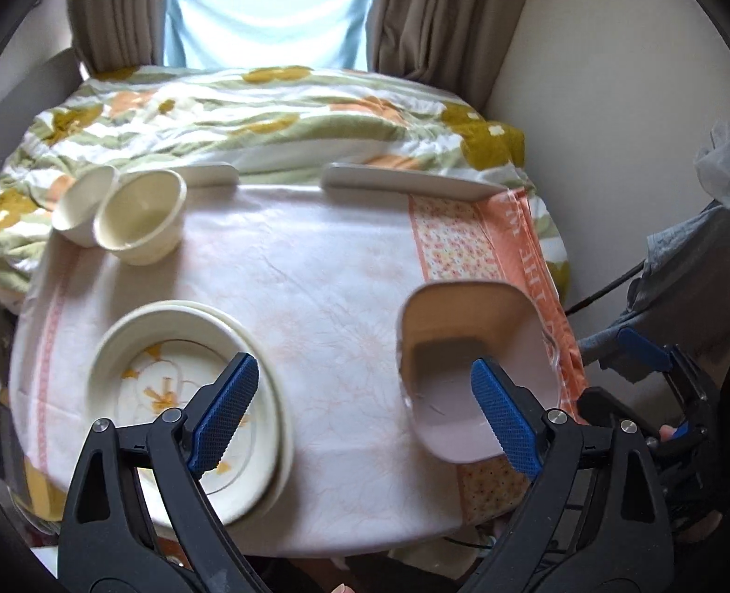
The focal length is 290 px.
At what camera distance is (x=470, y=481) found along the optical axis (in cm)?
22.6

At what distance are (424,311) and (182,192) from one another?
26.9 cm

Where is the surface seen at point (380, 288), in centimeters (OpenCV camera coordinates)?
(1.6, -0.9, 30.8)

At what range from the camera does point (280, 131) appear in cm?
57.2

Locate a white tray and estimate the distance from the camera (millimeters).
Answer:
(412,183), 362 millimeters

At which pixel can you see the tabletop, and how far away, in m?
(319, 292), 0.291 m

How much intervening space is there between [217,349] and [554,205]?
1.061m

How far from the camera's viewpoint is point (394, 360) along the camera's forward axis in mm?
274

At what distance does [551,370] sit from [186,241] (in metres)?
0.398

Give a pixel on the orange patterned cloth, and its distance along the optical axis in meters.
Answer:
[463, 236], 0.370 meters

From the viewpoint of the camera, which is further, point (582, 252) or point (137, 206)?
point (582, 252)

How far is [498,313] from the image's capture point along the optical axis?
26.4cm

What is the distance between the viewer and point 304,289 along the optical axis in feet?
0.950

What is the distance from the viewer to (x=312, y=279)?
0.297 m

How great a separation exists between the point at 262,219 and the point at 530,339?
1.050ft

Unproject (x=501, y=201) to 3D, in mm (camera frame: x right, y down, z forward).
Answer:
(197, -134, 365)

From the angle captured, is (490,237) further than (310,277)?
Yes

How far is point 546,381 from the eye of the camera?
0.683 feet

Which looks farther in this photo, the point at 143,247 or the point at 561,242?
the point at 561,242

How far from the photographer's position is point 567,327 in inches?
10.93
